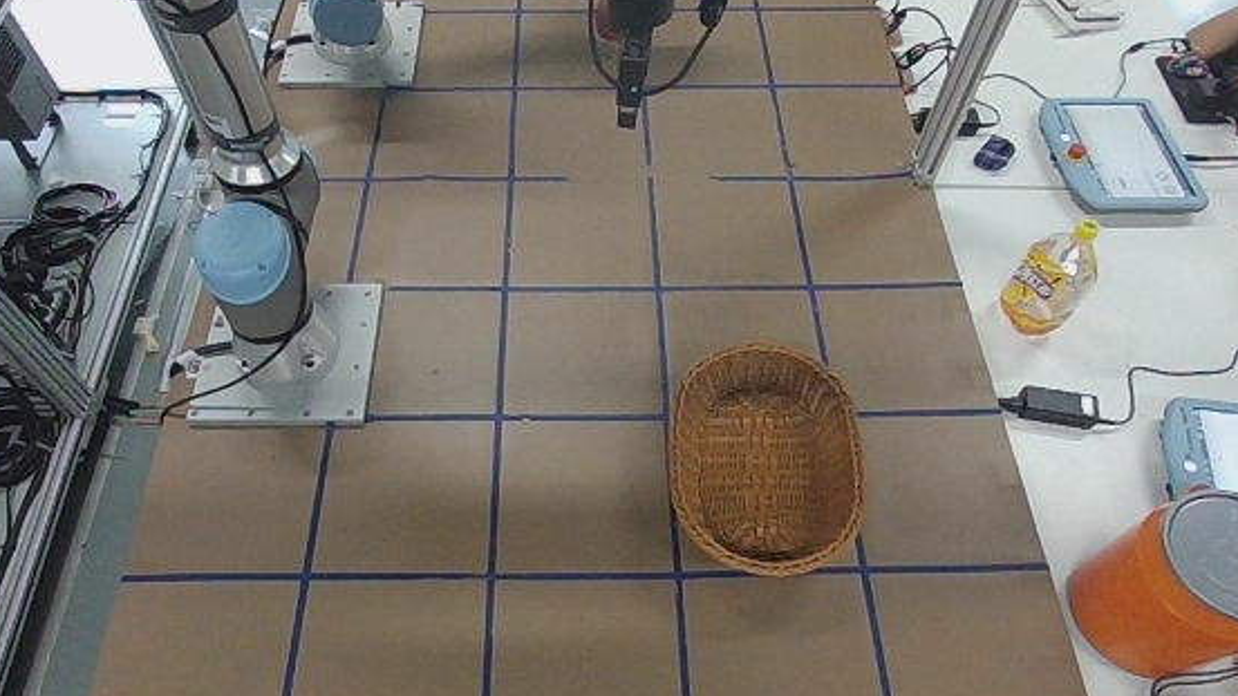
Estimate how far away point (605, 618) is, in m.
1.03
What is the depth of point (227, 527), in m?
1.10
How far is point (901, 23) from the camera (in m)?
1.73
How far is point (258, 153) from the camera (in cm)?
103.9
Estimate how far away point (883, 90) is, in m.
1.53
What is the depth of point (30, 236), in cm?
220.8
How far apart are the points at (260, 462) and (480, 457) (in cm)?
30.5
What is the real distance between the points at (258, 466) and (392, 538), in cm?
22.7
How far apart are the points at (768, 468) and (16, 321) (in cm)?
159.3
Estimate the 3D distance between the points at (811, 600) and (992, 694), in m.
0.23
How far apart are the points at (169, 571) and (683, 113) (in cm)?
114.6
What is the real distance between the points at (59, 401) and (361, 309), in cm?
110.7
